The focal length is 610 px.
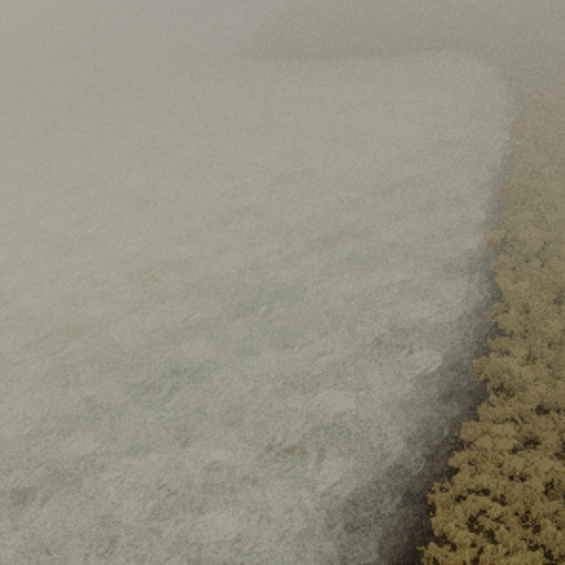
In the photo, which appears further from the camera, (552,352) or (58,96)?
(58,96)

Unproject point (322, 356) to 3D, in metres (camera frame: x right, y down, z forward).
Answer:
(1.15, 2.36, 18.93)

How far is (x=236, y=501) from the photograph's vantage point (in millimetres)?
14152

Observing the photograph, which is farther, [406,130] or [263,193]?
[406,130]

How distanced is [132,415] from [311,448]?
17.5 ft

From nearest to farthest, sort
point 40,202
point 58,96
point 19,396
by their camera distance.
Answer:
point 19,396 → point 40,202 → point 58,96

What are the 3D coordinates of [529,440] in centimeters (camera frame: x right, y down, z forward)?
(579, 386, 1512)

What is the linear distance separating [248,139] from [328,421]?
961 inches

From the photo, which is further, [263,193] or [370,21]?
[370,21]

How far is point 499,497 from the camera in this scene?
44.6ft

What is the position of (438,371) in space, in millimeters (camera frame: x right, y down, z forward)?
(4247, 2608, 17662)

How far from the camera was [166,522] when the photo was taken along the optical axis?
13.6 m

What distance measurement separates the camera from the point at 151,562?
12662mm

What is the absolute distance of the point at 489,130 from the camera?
110 feet

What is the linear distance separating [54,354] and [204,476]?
26.9 feet

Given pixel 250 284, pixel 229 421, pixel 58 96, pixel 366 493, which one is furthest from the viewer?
pixel 58 96

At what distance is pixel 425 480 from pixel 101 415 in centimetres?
911

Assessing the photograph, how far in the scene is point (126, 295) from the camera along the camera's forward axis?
23.2 m

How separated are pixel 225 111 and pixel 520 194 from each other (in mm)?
22702
